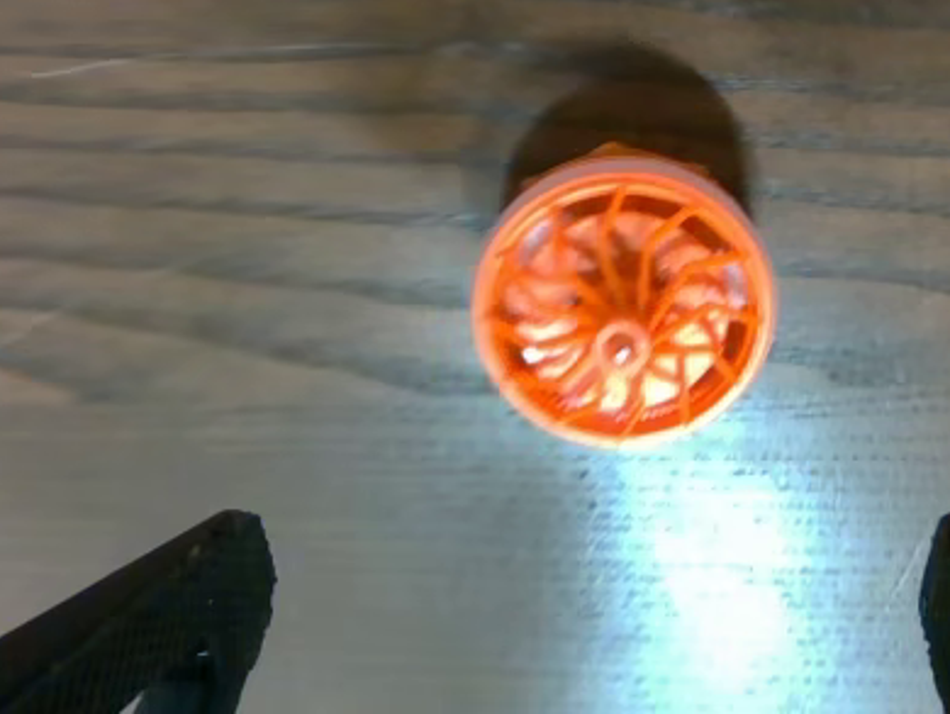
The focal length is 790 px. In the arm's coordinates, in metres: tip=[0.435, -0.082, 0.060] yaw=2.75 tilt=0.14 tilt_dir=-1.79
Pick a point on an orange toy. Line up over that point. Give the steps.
Orange toy: pixel (622, 308)
Spot straight below the gripper: (585, 392)
Error right in the image ≈ 0.006 m
Error up in the image ≈ 0.017 m
Image right, in the arm's axes = (cos(yaw), sin(yaw)) = (cos(2.75), sin(2.75)) = (-0.924, 0.382)
Image up, in the arm's axes = (-sin(yaw), cos(yaw)) = (-0.382, -0.924)
Move = error right × image right + error up × image up = 0.006 × (-0.924, 0.382) + 0.017 × (-0.382, -0.924) = (-0.012, -0.013) m
Goal = tip + move = (0.435, -0.082) + (-0.012, -0.013) = (0.423, -0.095) m
Distance to move = √((-0.012)² + (-0.013)²) = 0.018 m
Lined up already (within 0.02 m)? 0.018 < 0.02, so yes
